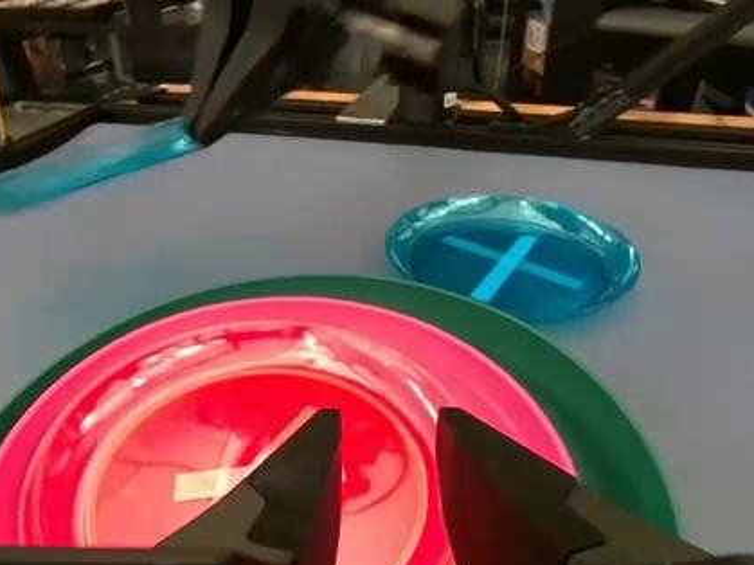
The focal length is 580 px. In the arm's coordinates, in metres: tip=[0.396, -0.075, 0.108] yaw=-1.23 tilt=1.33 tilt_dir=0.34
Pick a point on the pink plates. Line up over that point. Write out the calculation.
Pink plates: pixel (238, 423)
Spot straight below the gripper: below the picture
Gap right in the picture ≈ -0.049 m
Gap up in the picture ≈ 0.094 m
Picture right, in the arm's axes = (cos(yaw), sin(yaw)) = (cos(-1.23), sin(-1.23)) = (0.334, -0.942)
Picture up, in the arm's axes = (-sin(yaw), cos(yaw)) = (0.942, 0.334)
Move = gap right · picture right + gap up · picture up = -0.049 · (0.334, -0.942) + 0.094 · (0.942, 0.334) = (0.072, 0.078) m
Goal = tip + move = (0.396, -0.075) + (0.072, 0.078) = (0.468, 0.003) m
Length of the move = √(0.072² + 0.078²) = 0.106 m
Lined up to begin with (within 0.02 m)? 0.106 ≥ 0.02, so no
